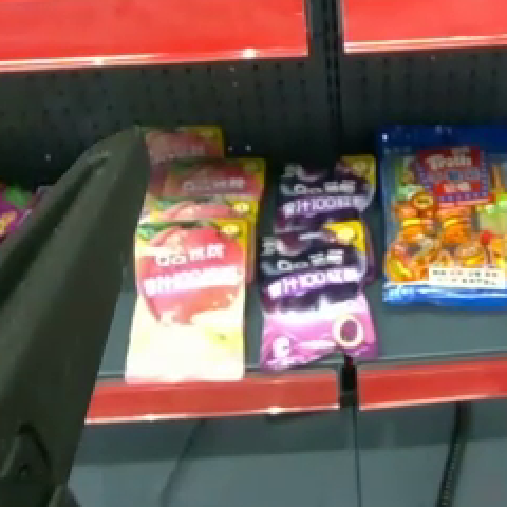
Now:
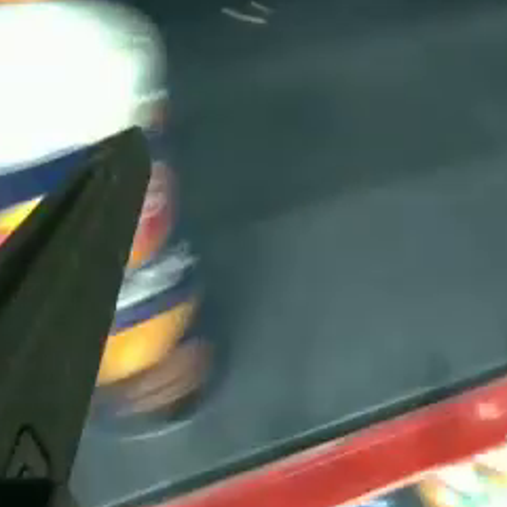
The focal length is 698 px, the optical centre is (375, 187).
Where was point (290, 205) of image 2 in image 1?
out of view
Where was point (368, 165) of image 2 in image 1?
out of view
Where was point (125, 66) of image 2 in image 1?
out of view
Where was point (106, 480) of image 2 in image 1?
out of view
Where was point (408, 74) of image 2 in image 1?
out of view
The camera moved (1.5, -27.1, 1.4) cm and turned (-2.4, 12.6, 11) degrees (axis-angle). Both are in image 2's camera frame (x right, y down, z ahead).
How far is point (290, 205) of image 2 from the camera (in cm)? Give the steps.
In image 1: out of view, so can't triangulate
Depth ≈ 44.7 cm
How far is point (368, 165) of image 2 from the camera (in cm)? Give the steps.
In image 1: out of view, so can't triangulate
Depth ≈ 47.3 cm
